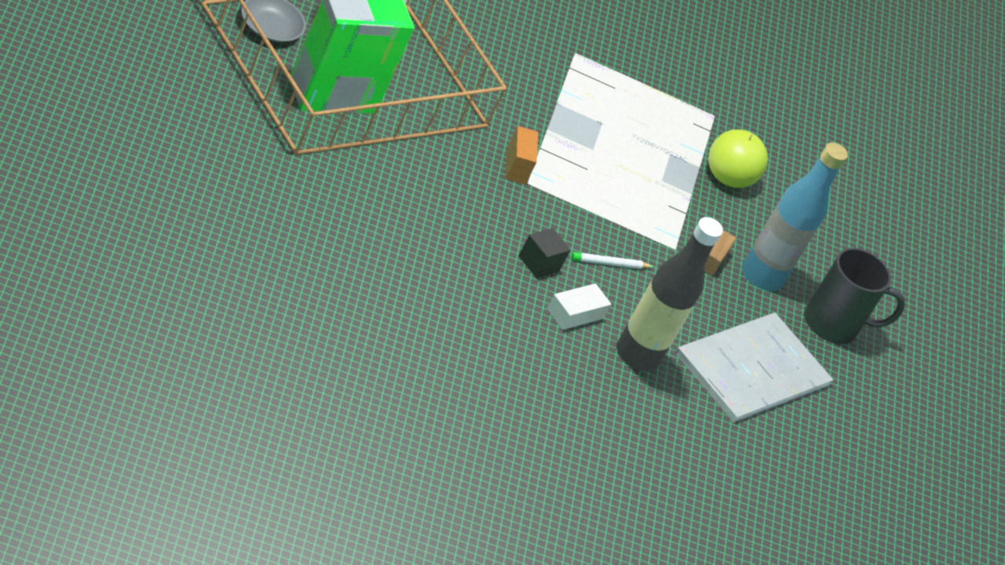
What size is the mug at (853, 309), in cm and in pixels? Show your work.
Actual size ≈ 12.0 cm
Edges: (833, 342), (882, 263)
Size in pixels = √((882 − 833)² + (342 − 263)²) = 93 px
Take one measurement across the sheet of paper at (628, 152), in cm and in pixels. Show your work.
Actual size ≈ 20.9 cm
Edges: (552, 118), (694, 182)
Size in pixels = √((694 − 552)² + (182 − 118)²) = 156 px
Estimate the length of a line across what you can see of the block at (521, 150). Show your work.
Actual size ≈ 7.1 cm
Edges: (520, 182), (523, 128)
Size in pixels = √((523 − 520)² + (182 − 128)²) = 54 px
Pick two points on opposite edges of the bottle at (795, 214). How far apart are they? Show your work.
Actual size ≈ 5.8 cm
Edges: (778, 204), (817, 227)
Size in pixels = √((817 − 778)² + (227 − 204)²) = 45 px
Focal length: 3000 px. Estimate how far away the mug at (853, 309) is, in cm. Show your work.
Distance = focal length × actual size / size in pixels = 3000 × 12.0 / 93 = 387.1 cm
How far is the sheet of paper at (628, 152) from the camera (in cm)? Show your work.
Distance = focal length × actual size / size in pixels = 3000 × 20.9 / 156 = 401.9 cm
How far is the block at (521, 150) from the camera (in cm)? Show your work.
Distance = focal length × actual size / size in pixels = 3000 × 7.1 / 54 = 394.4 cm
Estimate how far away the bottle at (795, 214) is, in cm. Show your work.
Distance = focal length × actual size / size in pixels = 3000 × 5.8 / 45 = 386.7 cm
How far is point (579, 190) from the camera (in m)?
3.910
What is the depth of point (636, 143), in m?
4.018
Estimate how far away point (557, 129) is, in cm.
398.0
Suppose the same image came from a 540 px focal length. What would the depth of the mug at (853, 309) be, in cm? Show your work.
Distance = focal length × actual size / size in pixels = 540 × 12.0 / 93 = 69.7 cm
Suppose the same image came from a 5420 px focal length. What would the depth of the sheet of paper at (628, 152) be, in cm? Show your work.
Distance = focal length × actual size / size in pixels = 5420 × 20.9 / 156 = 726.1 cm
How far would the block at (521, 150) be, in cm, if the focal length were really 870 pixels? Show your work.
Distance = focal length × actual size / size in pixels = 870 × 7.1 / 54 = 114.4 cm
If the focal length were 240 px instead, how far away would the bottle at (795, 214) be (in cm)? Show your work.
Distance = focal length × actual size / size in pixels = 240 × 5.8 / 45 = 30.9 cm
